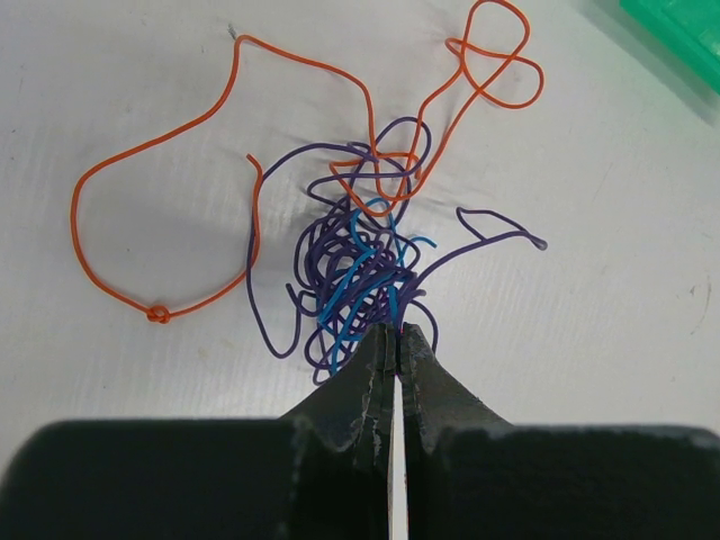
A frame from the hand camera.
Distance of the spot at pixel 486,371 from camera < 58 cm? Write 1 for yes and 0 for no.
1

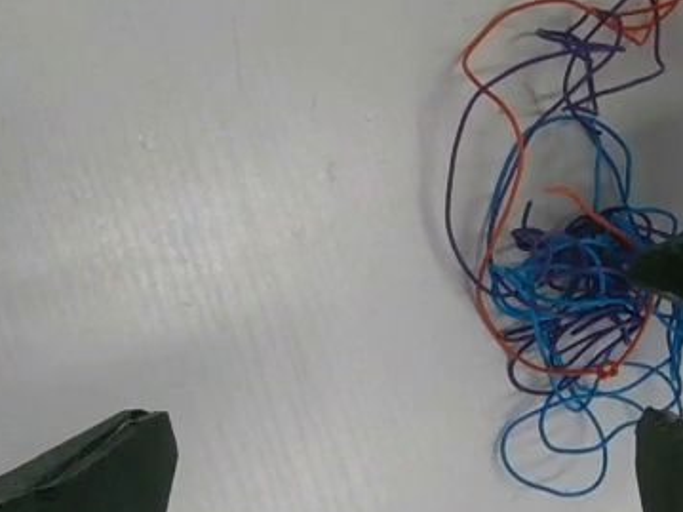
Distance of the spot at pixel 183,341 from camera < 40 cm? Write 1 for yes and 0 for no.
1

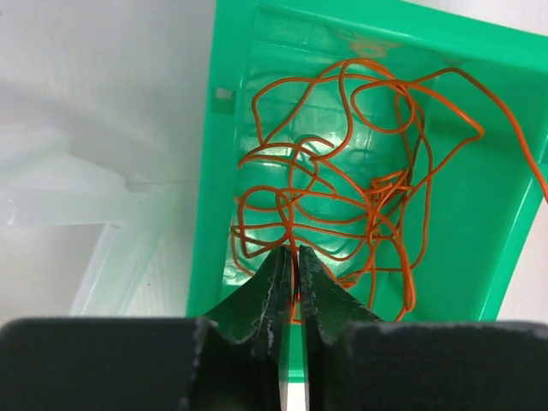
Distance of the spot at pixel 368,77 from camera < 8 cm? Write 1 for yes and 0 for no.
0

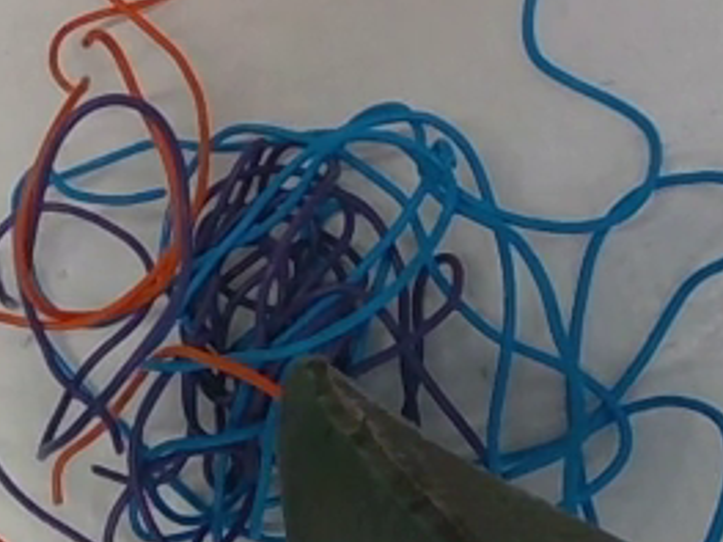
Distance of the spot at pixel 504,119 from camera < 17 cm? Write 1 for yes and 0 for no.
0

